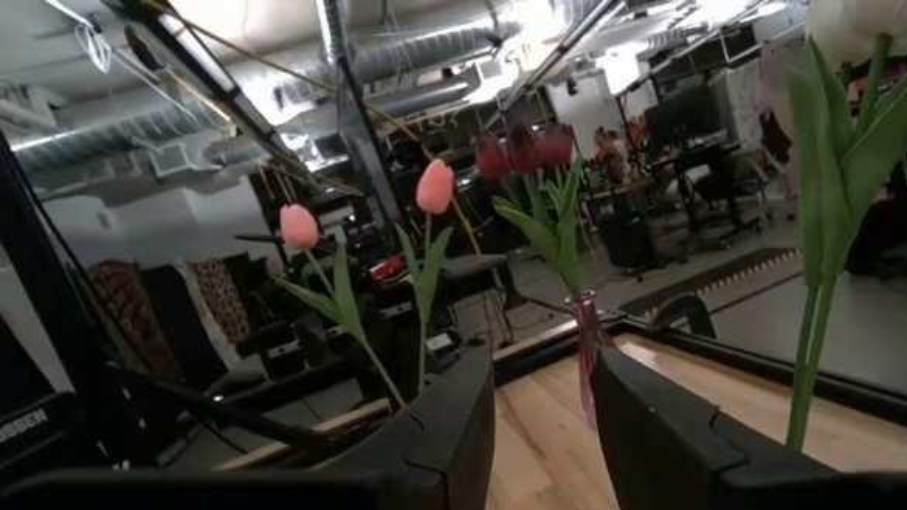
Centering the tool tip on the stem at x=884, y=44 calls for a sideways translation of 15.0 cm to the right.
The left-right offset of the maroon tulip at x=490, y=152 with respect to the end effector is 2.2 cm to the left.
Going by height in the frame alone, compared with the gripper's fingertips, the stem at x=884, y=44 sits higher.
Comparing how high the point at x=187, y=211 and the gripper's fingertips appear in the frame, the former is higher.
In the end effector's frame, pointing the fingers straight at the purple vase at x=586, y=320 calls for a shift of 7.8 cm to the right and 16.7 cm down.
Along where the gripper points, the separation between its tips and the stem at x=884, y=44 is 13.5 cm.
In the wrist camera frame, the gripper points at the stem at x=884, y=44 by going up.
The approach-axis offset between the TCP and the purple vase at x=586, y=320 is 38.5 cm.
